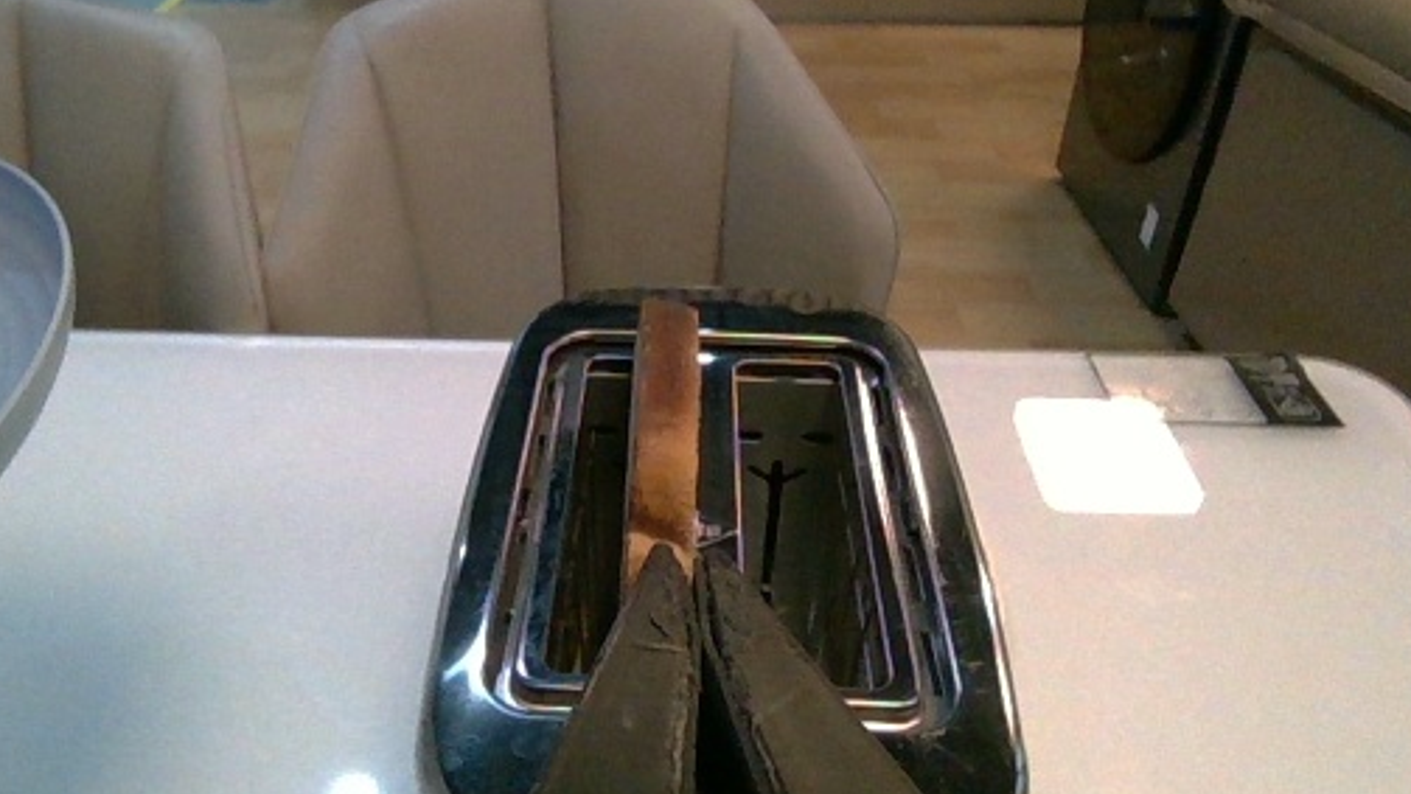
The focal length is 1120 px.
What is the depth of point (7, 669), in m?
0.526
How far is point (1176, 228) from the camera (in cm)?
210.8
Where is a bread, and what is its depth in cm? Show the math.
Location: (666, 425)
Endpoints: (629, 441), (699, 444)
Apparent size = sqrt((699 - 629)**2 + (444 - 441)**2) = 70 px
Actual size ~ 1.9 cm
Distance = focal length * actual size / apparent size = 1120 * 1.9 / 70 = 30.4 cm
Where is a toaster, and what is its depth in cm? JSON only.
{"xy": [511, 685], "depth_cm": 28.3}
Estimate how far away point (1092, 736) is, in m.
0.491
